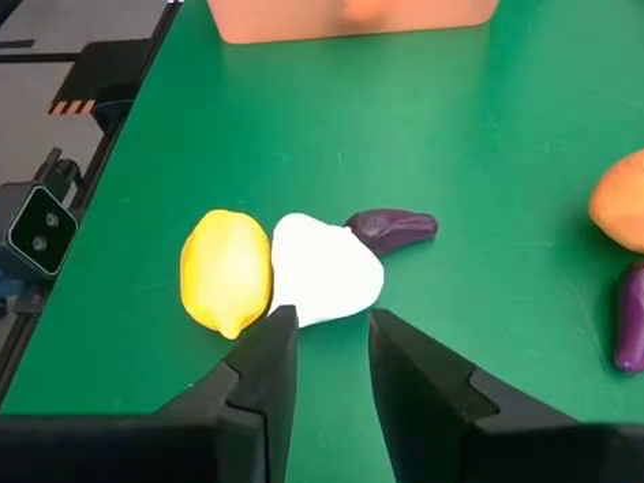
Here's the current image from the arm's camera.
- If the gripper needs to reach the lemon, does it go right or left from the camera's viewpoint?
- left
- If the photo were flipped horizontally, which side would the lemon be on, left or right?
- right
